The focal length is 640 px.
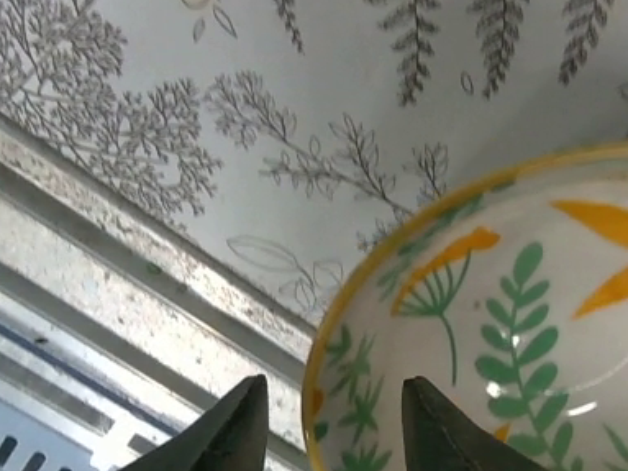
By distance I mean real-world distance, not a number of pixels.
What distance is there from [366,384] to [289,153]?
6.3 cm

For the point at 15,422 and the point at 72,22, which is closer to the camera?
the point at 72,22

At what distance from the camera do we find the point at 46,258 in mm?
193

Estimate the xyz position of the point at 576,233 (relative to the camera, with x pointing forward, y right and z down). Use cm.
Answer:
(15.4, 6.4, 0.0)

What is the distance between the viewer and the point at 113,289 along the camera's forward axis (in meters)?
0.194

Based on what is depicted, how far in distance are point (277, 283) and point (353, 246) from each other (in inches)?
0.98

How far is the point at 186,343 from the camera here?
0.650 feet

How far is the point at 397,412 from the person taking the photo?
0.158 metres

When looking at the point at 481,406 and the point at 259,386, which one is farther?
the point at 481,406

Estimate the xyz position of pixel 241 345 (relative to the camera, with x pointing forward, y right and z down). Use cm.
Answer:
(19.6, -2.2, 3.4)

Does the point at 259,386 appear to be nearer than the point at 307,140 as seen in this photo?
Yes

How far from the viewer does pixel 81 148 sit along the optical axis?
0.178 meters

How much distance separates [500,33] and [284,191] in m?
0.066

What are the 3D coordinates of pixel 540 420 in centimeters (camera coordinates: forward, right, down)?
(17.7, 6.5, 5.3)

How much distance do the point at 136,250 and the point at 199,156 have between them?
0.114ft

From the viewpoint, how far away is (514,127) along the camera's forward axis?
0.160m

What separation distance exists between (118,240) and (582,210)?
12.6cm

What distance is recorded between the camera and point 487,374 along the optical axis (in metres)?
0.174

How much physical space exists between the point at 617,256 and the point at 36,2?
155 mm

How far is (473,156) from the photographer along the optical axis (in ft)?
0.538

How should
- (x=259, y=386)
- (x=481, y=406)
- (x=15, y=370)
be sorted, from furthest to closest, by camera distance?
1. (x=15, y=370)
2. (x=481, y=406)
3. (x=259, y=386)

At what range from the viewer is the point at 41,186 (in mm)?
183

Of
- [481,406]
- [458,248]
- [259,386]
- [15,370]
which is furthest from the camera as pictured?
[15,370]
